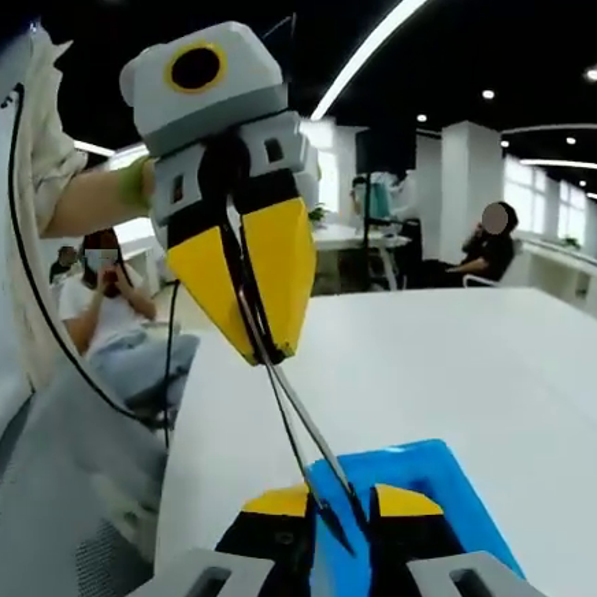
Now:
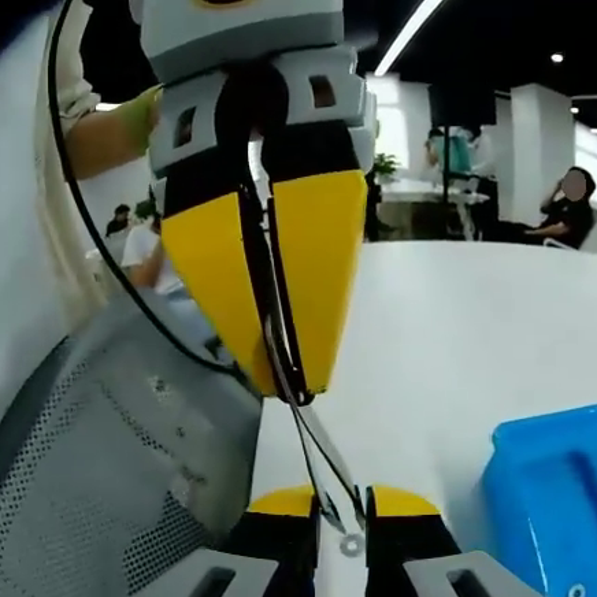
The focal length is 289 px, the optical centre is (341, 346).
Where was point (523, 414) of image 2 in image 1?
[374, 452]
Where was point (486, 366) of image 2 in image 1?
[348, 414]
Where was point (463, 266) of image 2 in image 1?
[355, 320]
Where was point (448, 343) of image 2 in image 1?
[319, 396]
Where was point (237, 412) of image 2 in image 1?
[152, 455]
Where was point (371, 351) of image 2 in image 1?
[254, 406]
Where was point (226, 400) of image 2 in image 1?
[143, 446]
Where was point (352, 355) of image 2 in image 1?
[239, 410]
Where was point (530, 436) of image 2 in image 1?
[352, 471]
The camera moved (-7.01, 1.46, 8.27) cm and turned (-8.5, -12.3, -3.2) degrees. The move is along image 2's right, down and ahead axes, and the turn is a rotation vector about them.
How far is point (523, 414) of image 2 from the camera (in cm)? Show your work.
Same point in image 1: (374, 452)
Lens distortion: too large to triangulate
Depth ≈ 22.0 cm
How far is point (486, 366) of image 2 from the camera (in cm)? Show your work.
Same point in image 1: (348, 414)
Lens distortion: too large to triangulate
Depth ≈ 27.7 cm
